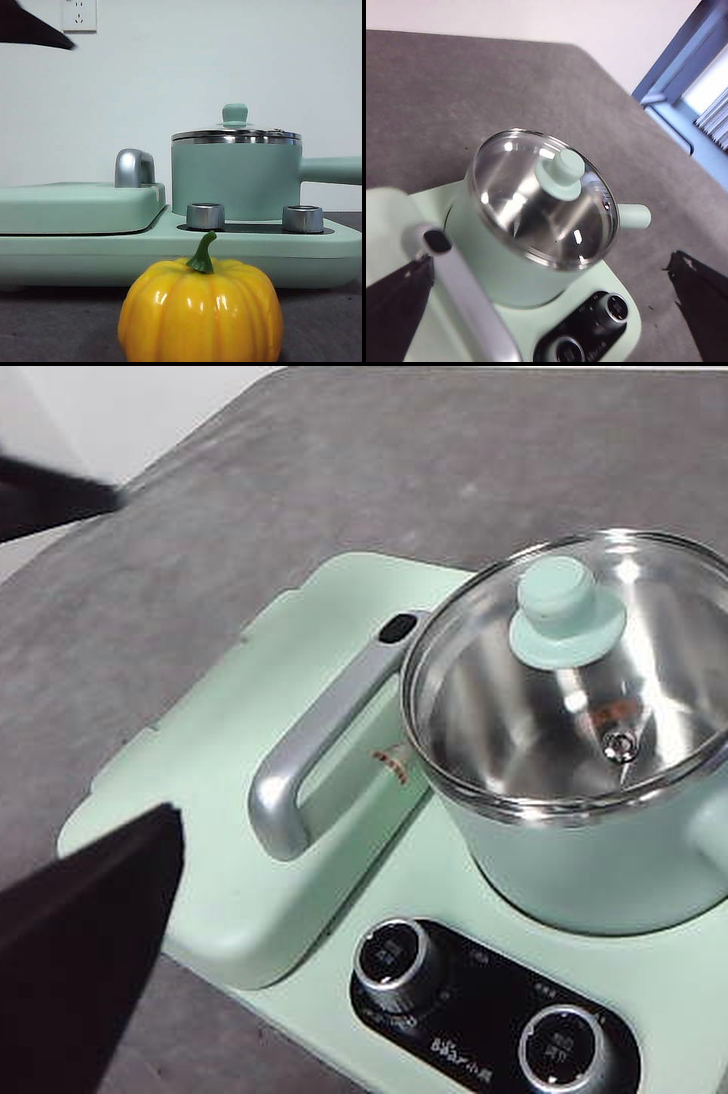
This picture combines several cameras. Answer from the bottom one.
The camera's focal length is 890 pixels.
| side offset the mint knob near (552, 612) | right 2.2 cm |
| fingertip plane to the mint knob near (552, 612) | 21.8 cm |
